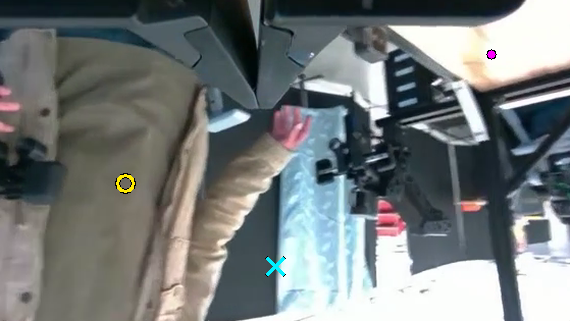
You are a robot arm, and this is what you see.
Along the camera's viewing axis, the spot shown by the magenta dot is 57 cm out.
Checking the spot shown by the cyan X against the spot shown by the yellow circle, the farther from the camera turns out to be the spot shown by the cyan X.
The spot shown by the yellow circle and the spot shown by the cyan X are 185 cm apart.
